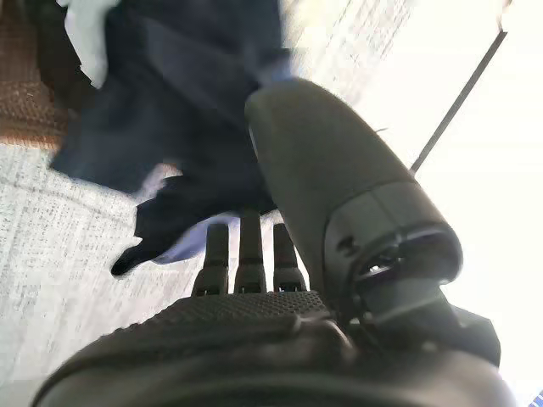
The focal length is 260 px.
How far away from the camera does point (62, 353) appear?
931 mm

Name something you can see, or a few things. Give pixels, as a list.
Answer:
- navy garment (186, 110)
